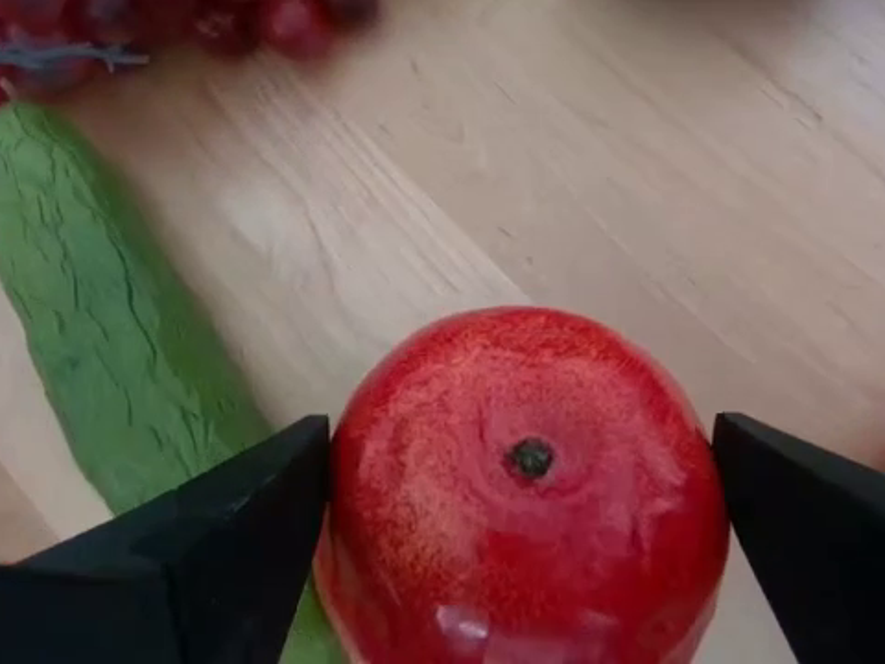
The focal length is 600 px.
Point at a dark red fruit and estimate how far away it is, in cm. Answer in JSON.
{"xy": [284, 37], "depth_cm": 16.1}
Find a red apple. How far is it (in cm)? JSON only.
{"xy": [526, 537], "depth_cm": 8.4}
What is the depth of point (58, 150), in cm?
14.3
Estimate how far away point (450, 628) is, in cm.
8.2
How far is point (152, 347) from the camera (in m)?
0.132
